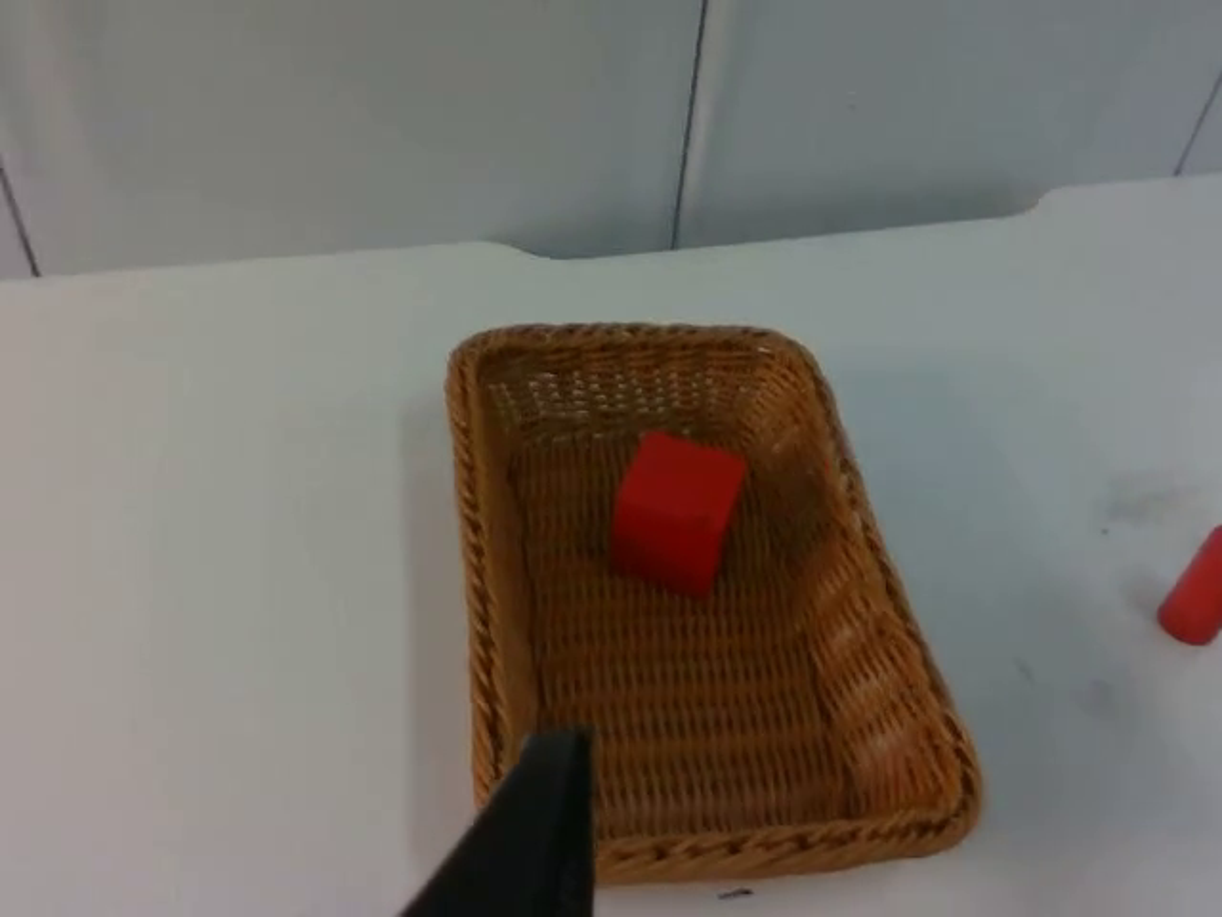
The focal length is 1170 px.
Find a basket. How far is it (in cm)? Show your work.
Pixel: (478, 574)
Opposite edges: (468, 614), (901, 584)
Size in pixels = √((901 - 468)² + (614 - 584)²) = 434 px
Physical size ≈ 18.3 cm
Distance = focal length · physical size / size in pixels = 1170 · 18.3 / 434 = 49.3 cm
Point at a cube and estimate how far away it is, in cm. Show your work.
Pixel: (678, 512)
Opposite edges: (648, 583), (700, 443)
Size in pixels = √((700 - 648)² + (583 - 443)²) = 149 px
Physical size ≈ 6.8 cm
Distance = focal length · physical size / size in pixels = 1170 · 6.8 / 149 = 53.4 cm
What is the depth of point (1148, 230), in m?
0.83
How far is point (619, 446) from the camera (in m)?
0.61
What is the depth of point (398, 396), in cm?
63.7
